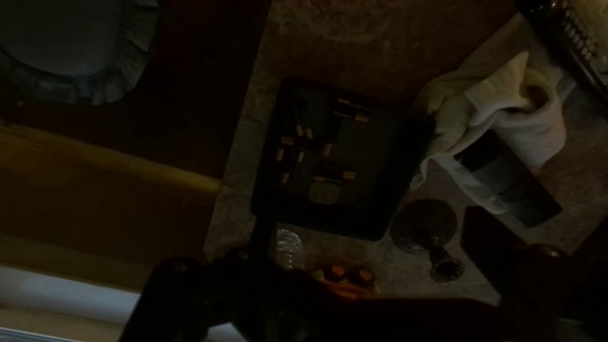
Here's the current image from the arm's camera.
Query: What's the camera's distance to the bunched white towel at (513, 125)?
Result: 14.2 in
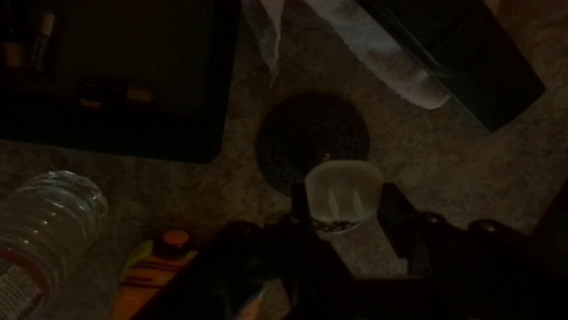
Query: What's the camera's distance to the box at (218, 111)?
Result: 8.4 in
